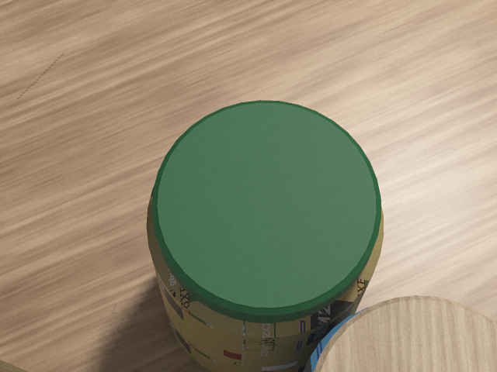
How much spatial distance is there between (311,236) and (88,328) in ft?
0.48

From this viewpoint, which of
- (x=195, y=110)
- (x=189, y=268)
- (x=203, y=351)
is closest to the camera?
(x=189, y=268)

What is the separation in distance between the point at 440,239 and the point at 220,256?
158 mm

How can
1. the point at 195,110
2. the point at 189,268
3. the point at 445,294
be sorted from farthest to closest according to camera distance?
the point at 195,110, the point at 445,294, the point at 189,268

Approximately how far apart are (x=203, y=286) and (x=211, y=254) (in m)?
0.01

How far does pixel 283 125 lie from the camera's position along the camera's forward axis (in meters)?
0.34

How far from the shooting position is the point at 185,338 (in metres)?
0.39

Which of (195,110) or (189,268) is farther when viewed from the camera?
(195,110)

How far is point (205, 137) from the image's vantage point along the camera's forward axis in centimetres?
33.5

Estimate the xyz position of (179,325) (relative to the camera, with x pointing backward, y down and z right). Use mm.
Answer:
(-376, 53, -26)

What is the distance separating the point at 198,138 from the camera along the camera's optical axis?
33.4cm

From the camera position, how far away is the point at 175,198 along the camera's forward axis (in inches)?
12.85

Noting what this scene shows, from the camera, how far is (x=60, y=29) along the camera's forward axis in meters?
0.48

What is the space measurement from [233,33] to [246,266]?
0.19 meters

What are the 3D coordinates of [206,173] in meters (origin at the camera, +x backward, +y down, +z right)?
(-0.330, -0.004, -0.014)

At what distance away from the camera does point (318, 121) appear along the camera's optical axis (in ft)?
1.11

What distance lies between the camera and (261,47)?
48.0cm

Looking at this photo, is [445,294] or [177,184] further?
[445,294]

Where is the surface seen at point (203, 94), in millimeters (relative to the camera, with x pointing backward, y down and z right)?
(-470, -44, -21)

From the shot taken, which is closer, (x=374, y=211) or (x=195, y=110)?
(x=374, y=211)

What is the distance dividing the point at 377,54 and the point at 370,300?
0.12 m

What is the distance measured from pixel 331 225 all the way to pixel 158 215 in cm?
5.7

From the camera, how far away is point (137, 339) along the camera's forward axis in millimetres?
427
